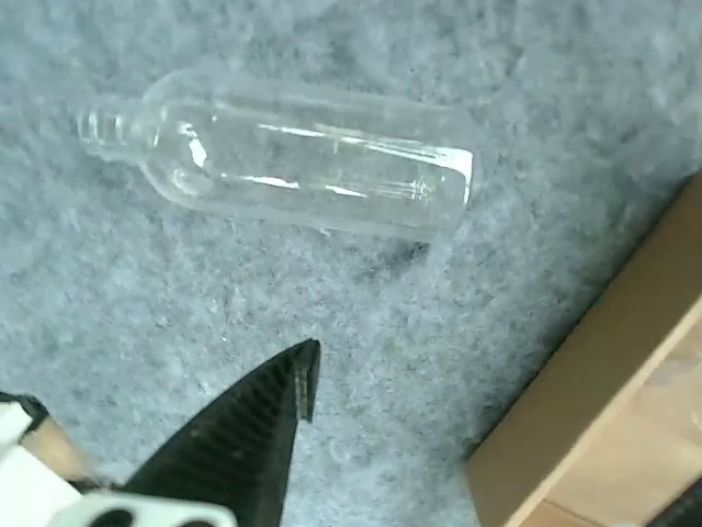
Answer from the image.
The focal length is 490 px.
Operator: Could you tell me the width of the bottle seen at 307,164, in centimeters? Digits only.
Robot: 4.6
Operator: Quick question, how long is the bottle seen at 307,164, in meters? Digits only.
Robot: 0.137
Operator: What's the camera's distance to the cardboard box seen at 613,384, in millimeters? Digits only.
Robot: 168
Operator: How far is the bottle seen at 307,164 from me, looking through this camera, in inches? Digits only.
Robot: 6.9
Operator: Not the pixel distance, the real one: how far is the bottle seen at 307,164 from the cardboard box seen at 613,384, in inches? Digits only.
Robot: 5.1
